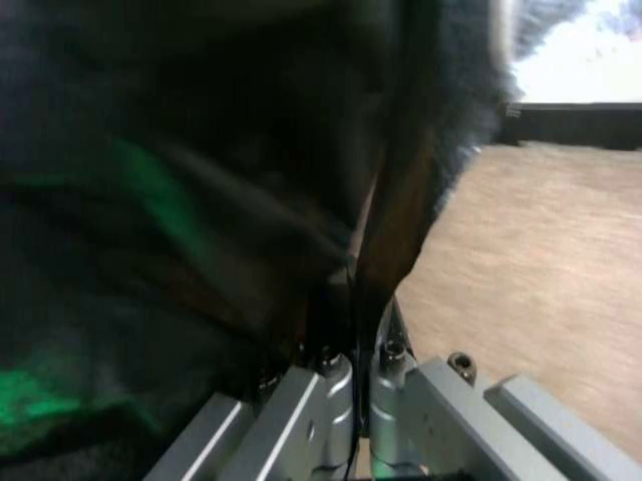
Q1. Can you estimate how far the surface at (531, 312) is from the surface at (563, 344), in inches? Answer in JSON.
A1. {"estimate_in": 1.1}

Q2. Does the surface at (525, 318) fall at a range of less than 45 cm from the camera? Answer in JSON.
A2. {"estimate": true}

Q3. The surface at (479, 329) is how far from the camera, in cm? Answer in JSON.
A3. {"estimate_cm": 29.1}

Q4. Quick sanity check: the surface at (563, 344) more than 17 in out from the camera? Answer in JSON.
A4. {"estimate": false}

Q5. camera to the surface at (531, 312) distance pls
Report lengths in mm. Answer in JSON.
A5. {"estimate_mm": 284}

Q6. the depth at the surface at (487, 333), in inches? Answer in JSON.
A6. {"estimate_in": 11.3}

